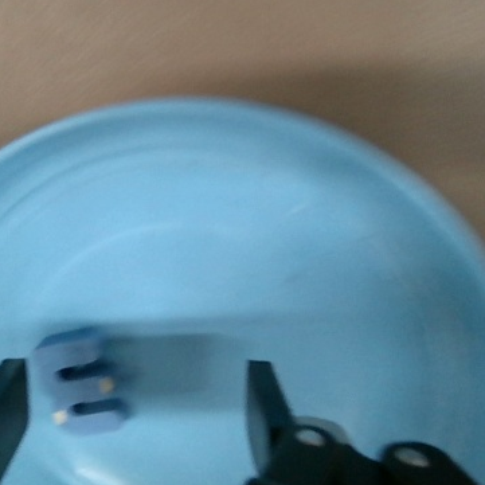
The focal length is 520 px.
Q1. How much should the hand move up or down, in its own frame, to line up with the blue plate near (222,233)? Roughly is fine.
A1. Go 5cm up.

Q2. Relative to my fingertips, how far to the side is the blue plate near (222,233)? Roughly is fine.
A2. It comes to 3cm to the right.

